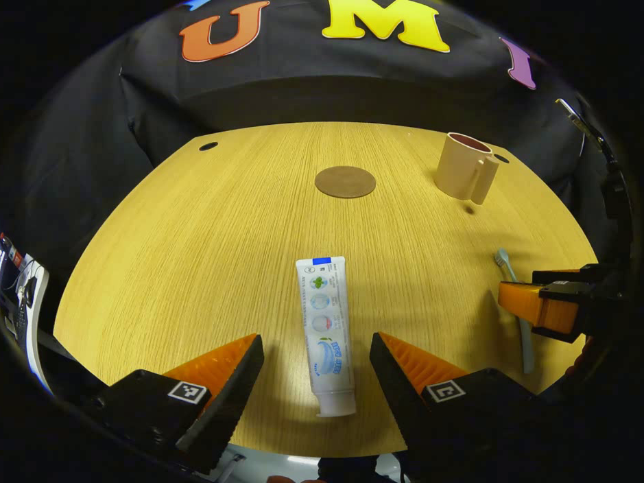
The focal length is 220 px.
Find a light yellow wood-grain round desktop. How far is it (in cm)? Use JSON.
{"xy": [212, 261], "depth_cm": 21.4}
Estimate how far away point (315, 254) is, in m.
0.21
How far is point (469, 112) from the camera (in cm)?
40.3
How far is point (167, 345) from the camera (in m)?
0.15
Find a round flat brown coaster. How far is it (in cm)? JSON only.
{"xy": [345, 182], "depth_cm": 28.9}
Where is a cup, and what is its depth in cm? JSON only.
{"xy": [463, 168], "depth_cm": 22.8}
